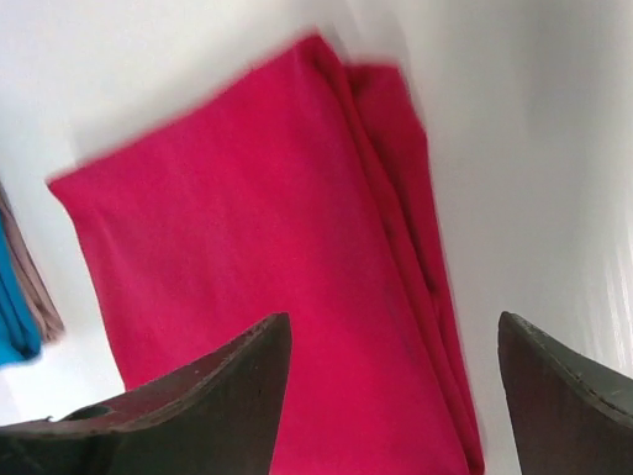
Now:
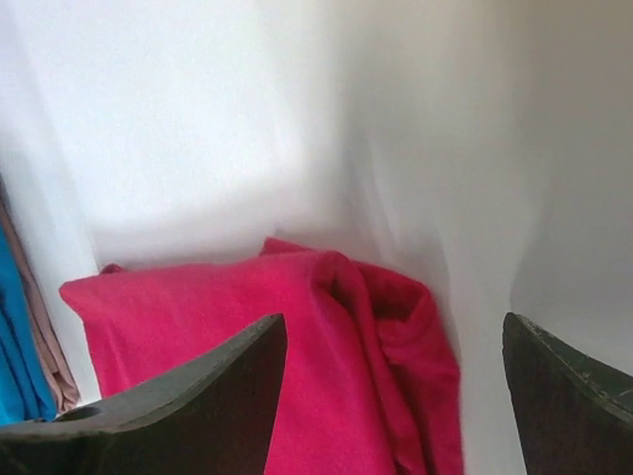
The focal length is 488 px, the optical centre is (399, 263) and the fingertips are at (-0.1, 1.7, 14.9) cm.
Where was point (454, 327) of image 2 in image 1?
[417, 94]
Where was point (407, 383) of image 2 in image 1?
[386, 154]
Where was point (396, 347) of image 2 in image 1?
[371, 114]
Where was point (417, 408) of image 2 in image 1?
[395, 175]
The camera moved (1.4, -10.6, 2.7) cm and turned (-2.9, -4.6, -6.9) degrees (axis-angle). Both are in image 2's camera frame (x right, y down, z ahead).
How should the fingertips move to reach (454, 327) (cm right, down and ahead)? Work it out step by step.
Match in image 1: (417, 94)
Lens distortion: small
Corrected for the turn = (417, 94) rotated by (2.9, 4.6, 6.9) degrees = (479, 70)
Disparity in y = 70 - 327 = -257 px
Pixels from centre = 70 - 263 = -193 px
Depth = (focal length * move down - pixels from centre * move ahead) / disparity = (488 * (-10.6) - (-193) * 2.7) / (-257) = (-5172.8 - (-521.1)) / (-257) = -4651.7 / (-257) = 18.1 cm
Right of the camera = (x - centre x) * depth / focal length = (454 - 399) * 18.1 / 488 = 2.0 cm
Down from the camera = (y - centre y) * depth / focal length = (327 - 263) * 18.1 / 488 = 2.4 cm
Offset = (right, down, depth) - fingertips = (2.0, 2.4, 18.1) - (-0.1, 1.7, 14.9) = (2.1, 0.7, 3.2) cm
Between the fingers? no
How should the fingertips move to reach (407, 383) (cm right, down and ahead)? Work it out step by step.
Match in image 1: (386, 154)
Lens distortion: small
Corrected for the turn = (386, 154) rotated by (2.9, 4.6, 6.9) degrees = (440, 129)
Disparity in y = 129 - 383 = -254 px
Pixels from centre = 129 - 263 = -134 px
Depth = (focal length * move down - pixels from centre * move ahead) / disparity = (488 * (-10.6) - (-134) * 2.7) / (-254) = (-5172.8 - (-361.8)) / (-254) = -4811 / (-254) = 18.9 cm
Right of the camera = (x - centre x) * depth / focal length = (407 - 399) * 18.9 / 488 = 0.3 cm
Down from the camera = (y - centre y) * depth / focal length = (383 - 263) * 18.9 / 488 = 4.6 cm
Offset = (right, down, depth) - fingertips = (0.3, 4.6, 18.9) - (-0.1, 1.7, 14.9) = (0.4, 2.9, 4.0) cm
Between the fingers? no
